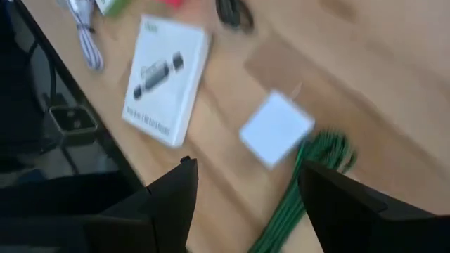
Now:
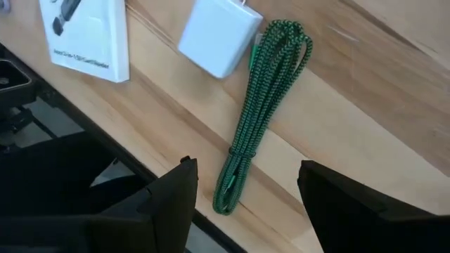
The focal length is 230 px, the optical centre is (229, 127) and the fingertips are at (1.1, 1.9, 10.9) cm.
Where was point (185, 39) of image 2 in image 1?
[249, 127]
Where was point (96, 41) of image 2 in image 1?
[166, 110]
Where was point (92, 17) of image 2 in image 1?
[169, 92]
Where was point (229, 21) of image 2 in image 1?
[288, 123]
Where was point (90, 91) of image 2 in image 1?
[143, 146]
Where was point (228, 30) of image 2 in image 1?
[286, 130]
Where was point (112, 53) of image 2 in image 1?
[176, 122]
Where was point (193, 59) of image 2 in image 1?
[250, 144]
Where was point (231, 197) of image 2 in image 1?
out of view
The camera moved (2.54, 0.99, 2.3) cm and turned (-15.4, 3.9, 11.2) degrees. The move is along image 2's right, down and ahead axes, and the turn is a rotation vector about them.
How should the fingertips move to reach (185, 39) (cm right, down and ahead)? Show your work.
In image 1: (249, 127)
Lens distortion: small
Corrected for the turn = (249, 127) rotated by (15.4, -3.9, -11.2) degrees = (227, 62)
Disparity in x = 227 - 185 = 42 px
Pixels from centre = 227 - 229 = -2 px
Depth = (focal length * move right - pixels from centre * move ahead) / disparity = (230 * 2.54 - (-2) * 2.3) / 42 = (584.2 - (-4.6)) / 42 = 588.8 / 42 = 14.0 cm
Right of the camera = (x - centre x) * depth / focal length = (185 - 229) * 14.0 / 230 = -2.7 cm
Down from the camera = (y - centre y) * depth / focal length = (39 - 127) * 14.0 / 230 = -5.4 cm
Offset = (right, down, depth) - fingertips = (-2.7, -5.4, 14.0) - (1.1, 1.9, 10.9) = (-3.8, -7.3, 3.1) cm
Would the fingertips close on that exact spot? no
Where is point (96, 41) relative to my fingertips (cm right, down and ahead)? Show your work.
In image 1: (166, 110)
Lens distortion: small
Corrected for the turn = (166, 110) rotated by (15.4, -3.9, -11.2) degrees = (136, 60)
Disparity in x = 136 - 96 = 40 px
Pixels from centre = 136 - 229 = -93 px
Depth = (focal length * move right - pixels from centre * move ahead) / disparity = (230 * 2.54 - (-93) * 2.3) / 40 = (584.2 - (-213.9)) / 40 = 798.1 / 40 = 20.0 cm
Right of the camera ≈ -11.7 cm
Down from the camera ≈ -7.6 cm
Offset = (right, down, depth) - fingertips = (-11.7, -7.6, 20.0) - (1.1, 1.9, 10.9) = (-12.8, -9.5, 9.1) cm
Would the fingertips close on that exact spot? no
